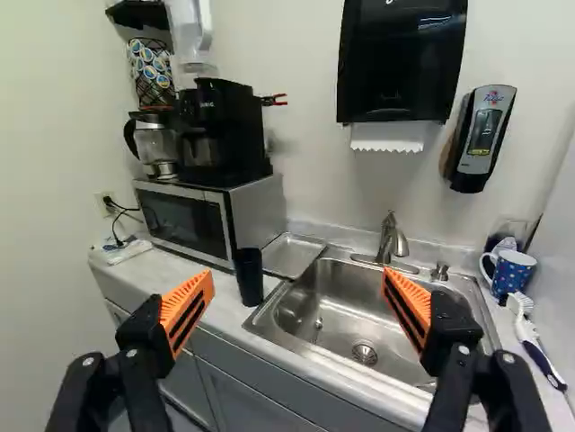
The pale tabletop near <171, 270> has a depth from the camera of 77.9 centimeters.
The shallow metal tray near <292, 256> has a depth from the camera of 85.0 centimeters.
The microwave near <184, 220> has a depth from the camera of 75.1 centimeters.
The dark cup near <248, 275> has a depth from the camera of 57.4 centimeters.
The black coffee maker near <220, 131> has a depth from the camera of 69.0 centimeters.
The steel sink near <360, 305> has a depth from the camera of 83.0 centimeters.
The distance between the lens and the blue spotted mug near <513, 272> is 57.8 centimeters.
